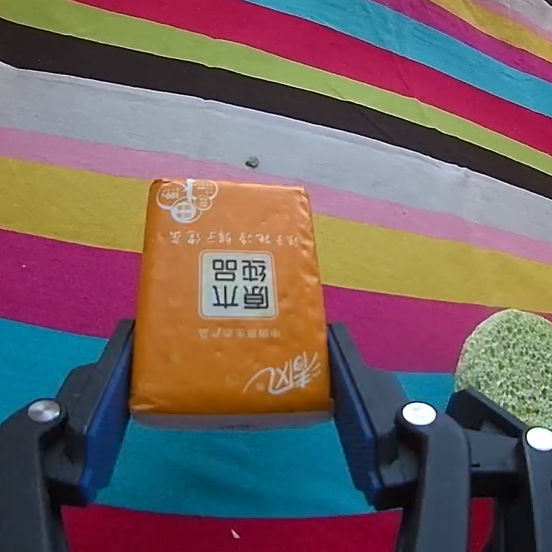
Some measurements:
Prompt: Scanning sideways across the image, starting from which edge, right or left, would the striped cloth at pixel (37, 28) turn up later?
(A) left (B) right
Response: (B) right

Prompt: If this photo were printed and then turned round through a half circle, which side would the striped cloth at pixel (37, 28) be on, left or right?
(A) left (B) right
Response: (B) right

